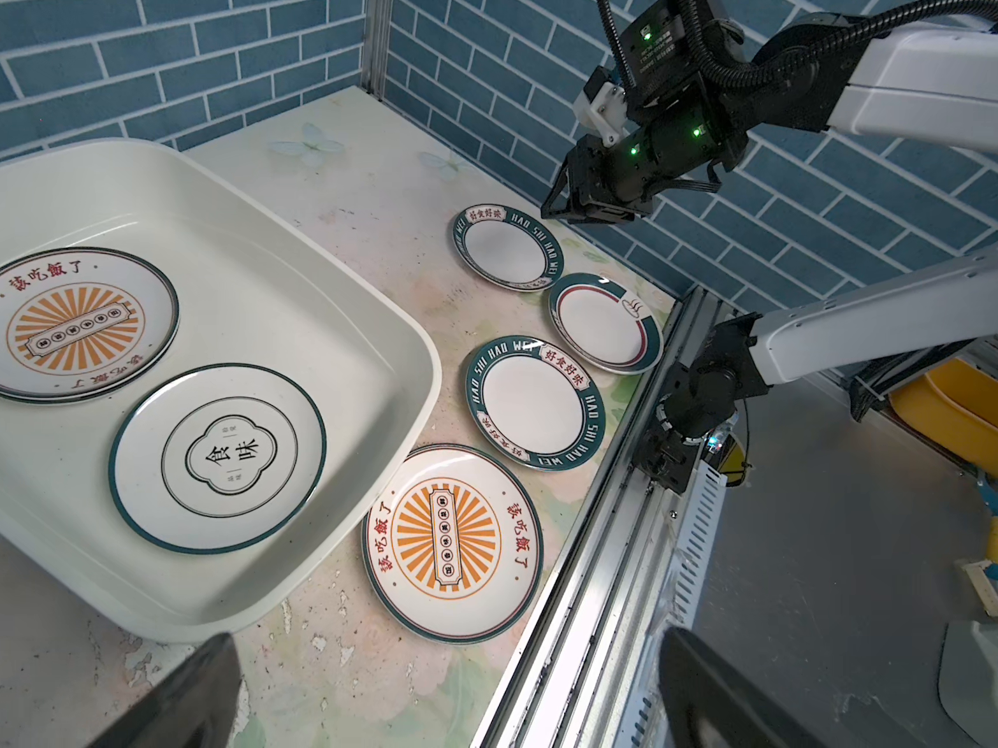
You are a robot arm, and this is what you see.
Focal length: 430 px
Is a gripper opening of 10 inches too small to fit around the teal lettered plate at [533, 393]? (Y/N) N.
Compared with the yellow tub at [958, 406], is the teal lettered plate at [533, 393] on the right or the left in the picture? Left.
